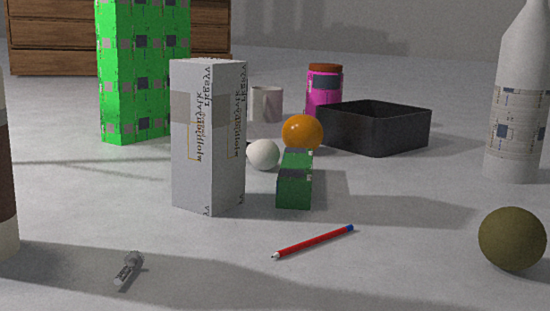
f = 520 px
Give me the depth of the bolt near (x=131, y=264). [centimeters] 50.0
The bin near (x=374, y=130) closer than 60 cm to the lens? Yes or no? no
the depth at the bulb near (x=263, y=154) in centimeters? 84.0
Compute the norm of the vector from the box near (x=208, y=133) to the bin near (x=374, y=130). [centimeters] 42.6
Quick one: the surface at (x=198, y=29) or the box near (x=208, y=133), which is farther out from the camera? surface at (x=198, y=29)
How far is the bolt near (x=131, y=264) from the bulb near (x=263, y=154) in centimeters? 37.6
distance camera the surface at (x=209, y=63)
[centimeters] 61.0
